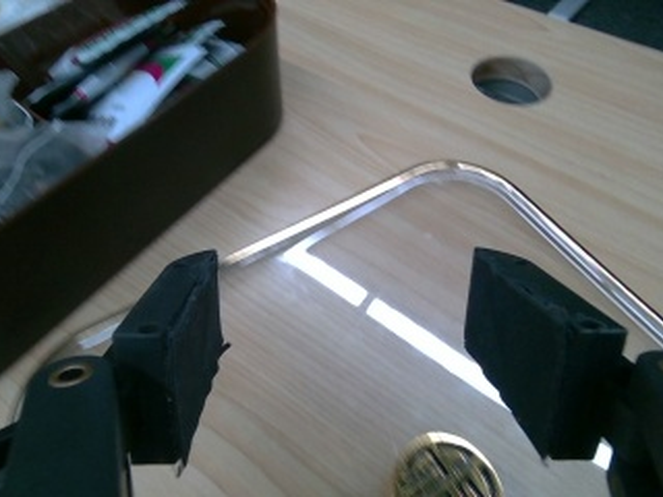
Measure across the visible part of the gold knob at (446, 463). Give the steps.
Physical size ≈ 3.5 cm
Endpoints: (396, 463), (492, 463)
Apparent size = 492 − 396 = 96 px
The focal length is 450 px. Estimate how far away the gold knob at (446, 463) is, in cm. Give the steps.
Depth = focal length × physical size / apparent size = 450 × 3.5 / 96 = 16.4 cm
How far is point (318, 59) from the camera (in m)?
0.302
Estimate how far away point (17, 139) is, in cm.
18.6
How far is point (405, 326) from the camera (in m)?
0.196
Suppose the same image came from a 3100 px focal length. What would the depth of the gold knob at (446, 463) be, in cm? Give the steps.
Depth = focal length × physical size / apparent size = 3100 × 3.5 / 96 = 113.0 cm
